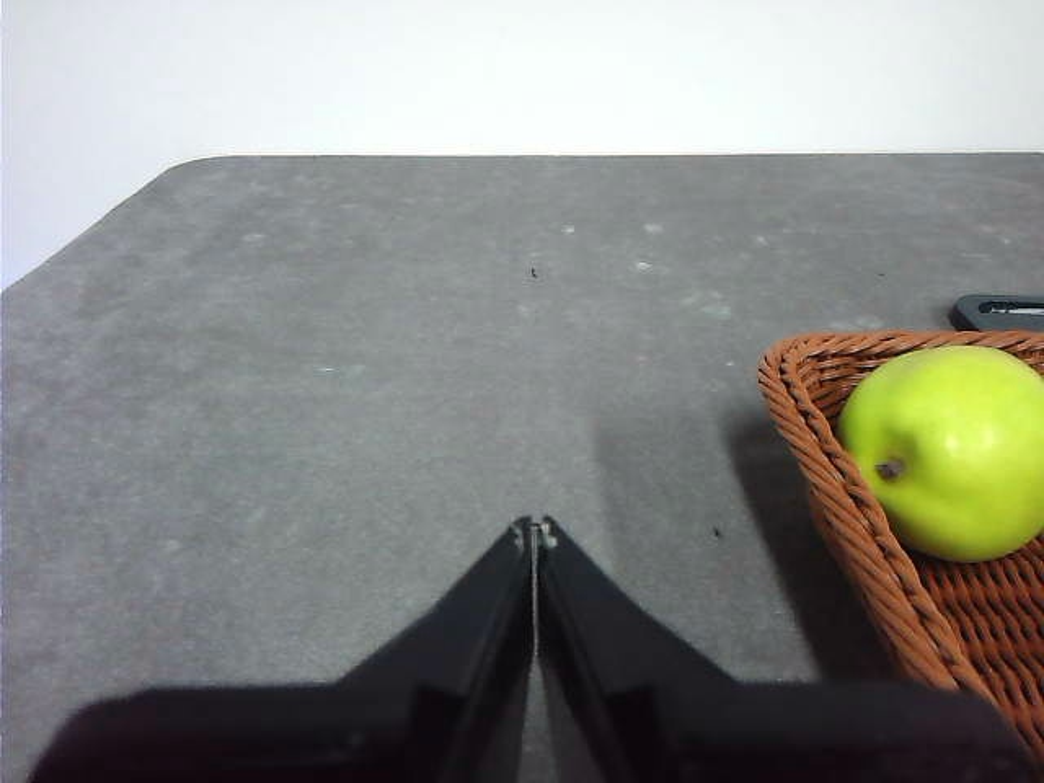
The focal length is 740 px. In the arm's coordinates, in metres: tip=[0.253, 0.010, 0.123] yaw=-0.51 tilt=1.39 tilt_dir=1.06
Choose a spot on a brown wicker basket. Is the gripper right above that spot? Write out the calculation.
Brown wicker basket: pixel (925, 623)
Where the gripper would land: below the image
Error right in the image: about 0.100 m
Error up in the image: about 0.032 m
Image right, in the arm's axes = (cos(yaw), sin(yaw)) = (cos(-0.51), sin(-0.51)) = (0.873, -0.488)
Image up, in the arm's axes = (-sin(yaw), cos(yaw)) = (0.488, 0.873)
Move = error right * image right + error up * image up = 0.100 * (0.873, -0.488) + 0.032 * (0.488, 0.873) = (0.103, -0.021) m
Target = tip + move = (0.253, 0.010) + (0.103, -0.021) = (0.356, -0.011) m
Distance to move = sqrt(0.103^2 + (-0.021)^2) = 0.105 m
Lined up (within 0.02 m)? 0.105 >= 0.02, so no
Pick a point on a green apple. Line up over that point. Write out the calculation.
Green apple: pixel (940, 428)
Where the gripper would land: below the image
Error right in the image: about 0.127 m
Error up in the image: about 0.093 m
Image right, in the arm's axes = (cos(yaw), sin(yaw)) = (cos(-0.51), sin(-0.51)) = (0.873, -0.488)
Image up, in the arm's axes = (-sin(yaw), cos(yaw)) = (0.488, 0.873)
Move = error right * image right + error up * image up = 0.127 * (0.873, -0.488) + 0.093 * (0.488, 0.873) = (0.156, 0.019) m
Target = tip + move = (0.253, 0.010) + (0.156, 0.019) = (0.409, 0.029) m
Distance to move = sqrt(0.156^2 + 0.019^2) = 0.157 m
Lined up before moving (within 0.02 m)? 0.157 >= 0.02, so no
